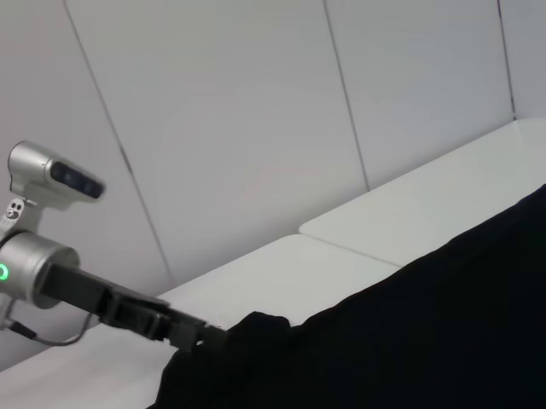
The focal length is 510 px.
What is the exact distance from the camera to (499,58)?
1025 millimetres

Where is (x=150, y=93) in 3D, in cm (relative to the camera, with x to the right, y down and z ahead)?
(-18.4, -16.3, 75.0)

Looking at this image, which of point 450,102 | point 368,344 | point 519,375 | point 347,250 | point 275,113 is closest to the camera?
point 519,375

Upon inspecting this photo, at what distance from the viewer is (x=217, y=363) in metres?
0.511

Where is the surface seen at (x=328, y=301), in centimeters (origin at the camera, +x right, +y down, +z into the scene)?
(5.8, 11.0, 59.9)

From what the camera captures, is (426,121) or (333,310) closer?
(333,310)

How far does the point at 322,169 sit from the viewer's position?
0.896 meters

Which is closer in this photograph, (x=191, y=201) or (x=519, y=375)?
(x=519, y=375)

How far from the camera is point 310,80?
2.814ft

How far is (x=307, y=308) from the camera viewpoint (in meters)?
0.597

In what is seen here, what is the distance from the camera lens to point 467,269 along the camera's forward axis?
57.1 cm

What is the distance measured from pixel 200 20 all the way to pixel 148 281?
39.9cm

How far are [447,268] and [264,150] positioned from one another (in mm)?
371

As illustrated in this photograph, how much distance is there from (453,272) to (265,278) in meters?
0.250

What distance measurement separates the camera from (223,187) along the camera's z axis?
2.697 ft

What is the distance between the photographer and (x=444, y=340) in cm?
46.8

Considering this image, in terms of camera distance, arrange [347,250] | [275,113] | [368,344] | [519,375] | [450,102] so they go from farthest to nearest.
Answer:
[450,102], [275,113], [347,250], [368,344], [519,375]

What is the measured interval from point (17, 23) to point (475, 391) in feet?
2.180

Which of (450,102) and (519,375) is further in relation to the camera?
(450,102)

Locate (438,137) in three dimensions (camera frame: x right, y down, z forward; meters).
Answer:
(0.307, -0.132, 0.998)

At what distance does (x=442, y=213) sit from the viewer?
0.741m

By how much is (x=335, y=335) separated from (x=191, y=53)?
1.542 ft

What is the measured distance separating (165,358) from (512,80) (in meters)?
0.859
